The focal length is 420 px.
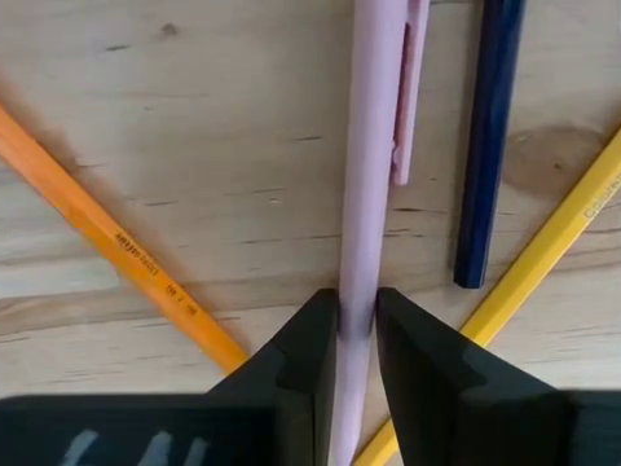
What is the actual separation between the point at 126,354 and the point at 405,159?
0.292 ft

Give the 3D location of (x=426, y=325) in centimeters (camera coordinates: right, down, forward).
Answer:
(2.3, 1.8, 8.1)

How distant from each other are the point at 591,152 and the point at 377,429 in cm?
9.5

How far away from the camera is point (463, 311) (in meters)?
0.105

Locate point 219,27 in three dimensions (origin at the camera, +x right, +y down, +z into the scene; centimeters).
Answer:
(-1.7, -3.7, 7.6)

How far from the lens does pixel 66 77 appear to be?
0.266 ft

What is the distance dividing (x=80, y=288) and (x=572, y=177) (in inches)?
4.61

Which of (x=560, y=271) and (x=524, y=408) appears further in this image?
(x=560, y=271)

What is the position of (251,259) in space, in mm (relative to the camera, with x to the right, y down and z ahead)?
(-14, 6, 99)

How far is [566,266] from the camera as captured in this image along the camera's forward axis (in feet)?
0.322

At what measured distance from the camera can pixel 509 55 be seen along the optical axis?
76mm

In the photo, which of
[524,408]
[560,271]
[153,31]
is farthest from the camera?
[560,271]

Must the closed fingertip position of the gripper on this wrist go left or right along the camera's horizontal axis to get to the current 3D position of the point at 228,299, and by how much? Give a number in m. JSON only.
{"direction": "left", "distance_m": 0.034}

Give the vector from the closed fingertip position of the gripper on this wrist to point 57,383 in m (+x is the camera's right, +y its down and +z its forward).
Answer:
(-0.085, 0.024, 0.011)

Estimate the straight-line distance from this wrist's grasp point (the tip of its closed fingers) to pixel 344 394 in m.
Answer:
0.024

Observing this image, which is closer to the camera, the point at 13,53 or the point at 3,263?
the point at 13,53

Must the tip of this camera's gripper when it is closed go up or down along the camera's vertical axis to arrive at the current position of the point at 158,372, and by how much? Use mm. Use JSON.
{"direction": "down", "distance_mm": 20}

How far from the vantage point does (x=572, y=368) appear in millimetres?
113

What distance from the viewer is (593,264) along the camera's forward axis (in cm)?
9.8

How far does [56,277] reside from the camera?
0.103 meters

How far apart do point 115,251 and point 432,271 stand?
74 millimetres

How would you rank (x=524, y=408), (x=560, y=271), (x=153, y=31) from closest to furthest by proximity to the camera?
1. (x=524, y=408)
2. (x=153, y=31)
3. (x=560, y=271)

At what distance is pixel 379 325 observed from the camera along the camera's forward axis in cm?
10.0

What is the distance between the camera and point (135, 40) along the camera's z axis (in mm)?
78

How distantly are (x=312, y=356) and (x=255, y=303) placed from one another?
40 millimetres

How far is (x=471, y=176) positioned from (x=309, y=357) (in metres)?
0.051

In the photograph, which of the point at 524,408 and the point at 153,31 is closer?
the point at 524,408
